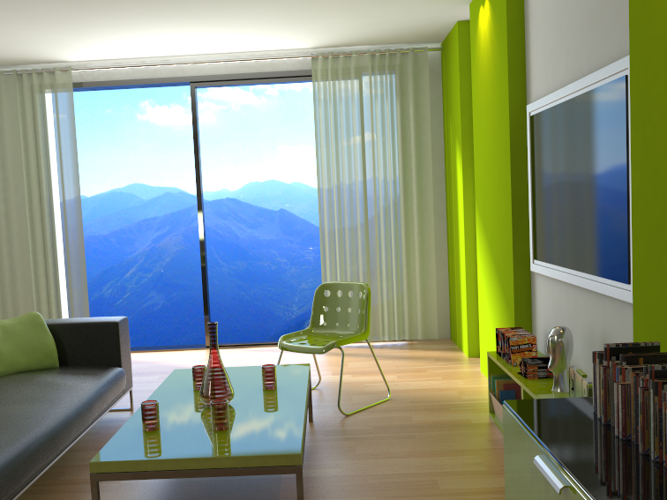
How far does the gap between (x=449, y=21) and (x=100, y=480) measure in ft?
14.8

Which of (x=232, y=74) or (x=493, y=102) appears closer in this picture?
(x=493, y=102)

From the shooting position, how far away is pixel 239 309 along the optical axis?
13.3m

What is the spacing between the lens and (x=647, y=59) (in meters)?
2.64

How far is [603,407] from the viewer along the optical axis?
235 cm

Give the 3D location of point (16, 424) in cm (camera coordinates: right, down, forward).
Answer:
(-142, 78, 344)

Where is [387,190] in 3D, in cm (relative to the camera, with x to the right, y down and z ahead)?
(48, -53, 699)

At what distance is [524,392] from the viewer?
3746 millimetres

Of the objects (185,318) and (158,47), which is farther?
(185,318)

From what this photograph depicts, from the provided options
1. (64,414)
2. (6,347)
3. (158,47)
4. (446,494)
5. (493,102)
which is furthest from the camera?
(158,47)

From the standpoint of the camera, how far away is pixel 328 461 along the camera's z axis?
3.87 meters

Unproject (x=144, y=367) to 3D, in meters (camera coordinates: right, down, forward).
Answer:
(-1.58, 0.98, 6.44)

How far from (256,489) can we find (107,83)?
465 centimetres

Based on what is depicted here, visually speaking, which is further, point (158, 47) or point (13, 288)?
point (13, 288)

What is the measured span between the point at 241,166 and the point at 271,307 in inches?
96.6

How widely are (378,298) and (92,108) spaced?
7.60 meters

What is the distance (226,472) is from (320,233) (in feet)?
13.8

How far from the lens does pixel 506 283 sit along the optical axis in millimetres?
4815

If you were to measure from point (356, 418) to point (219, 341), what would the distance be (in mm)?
8966

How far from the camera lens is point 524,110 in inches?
180

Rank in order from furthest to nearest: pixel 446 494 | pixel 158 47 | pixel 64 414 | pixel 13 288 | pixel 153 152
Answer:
pixel 153 152 > pixel 13 288 > pixel 158 47 > pixel 64 414 > pixel 446 494

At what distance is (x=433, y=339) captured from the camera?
717 cm

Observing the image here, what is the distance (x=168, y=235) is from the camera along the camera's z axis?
43.0ft
